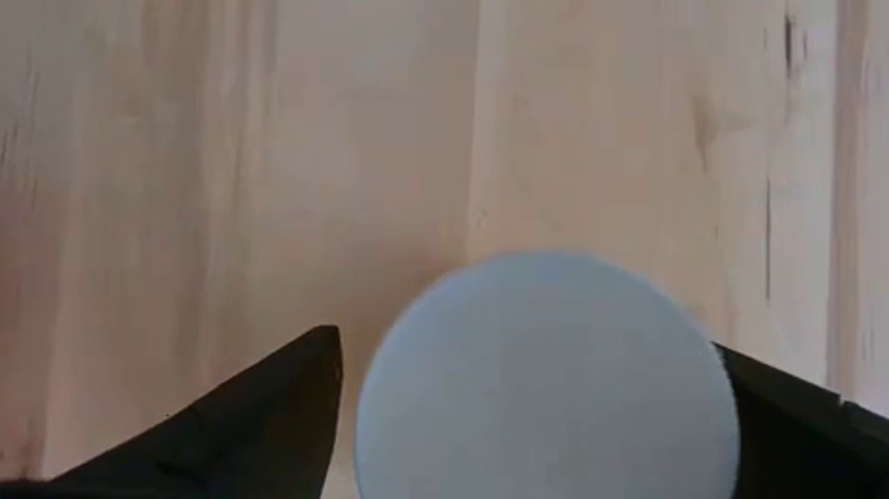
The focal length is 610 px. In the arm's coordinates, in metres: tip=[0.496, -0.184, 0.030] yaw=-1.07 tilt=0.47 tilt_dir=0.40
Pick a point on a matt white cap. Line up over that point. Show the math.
Matt white cap: pixel (546, 413)
Spot straight below the gripper: (509, 348)
Gap right in the picture ≈ -0.002 m
Gap up in the picture ≈ -0.005 m
Picture right, in the arm's axes = (cos(yaw), sin(yaw)) = (cos(-1.07), sin(-1.07)) = (0.480, -0.877)
Picture up, in the arm's axes = (-sin(yaw), cos(yaw)) = (0.877, 0.480)
Move = gap right × picture right + gap up × picture up = -0.002 × (0.480, -0.877) + (-0.005) × (0.877, 0.480) = (-0.005, -0.001) m
New position = tip + move = (0.496, -0.184) + (-0.005, -0.001) = (0.491, -0.185) m
Distance to move = √((-0.005)² + (-0.001)²) = 0.005 m
Already lined up (within 0.02 m)? 0.005 < 0.02, so yes
